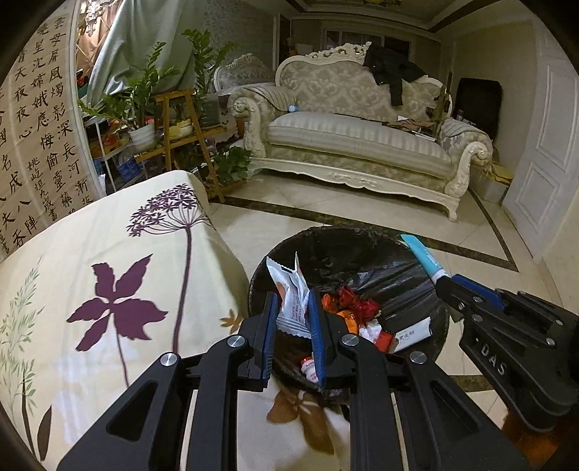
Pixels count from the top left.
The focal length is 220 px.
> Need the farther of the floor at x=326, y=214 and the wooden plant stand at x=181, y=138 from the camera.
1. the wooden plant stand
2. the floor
2
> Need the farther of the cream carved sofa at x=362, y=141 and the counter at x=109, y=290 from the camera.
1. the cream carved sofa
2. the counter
1
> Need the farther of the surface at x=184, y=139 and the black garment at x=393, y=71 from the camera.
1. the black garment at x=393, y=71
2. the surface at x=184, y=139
1
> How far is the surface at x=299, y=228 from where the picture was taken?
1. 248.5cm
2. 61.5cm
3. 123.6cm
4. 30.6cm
3
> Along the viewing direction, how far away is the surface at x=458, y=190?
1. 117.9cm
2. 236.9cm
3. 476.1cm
1
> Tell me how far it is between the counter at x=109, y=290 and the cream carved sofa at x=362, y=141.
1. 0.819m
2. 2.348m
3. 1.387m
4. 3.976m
3
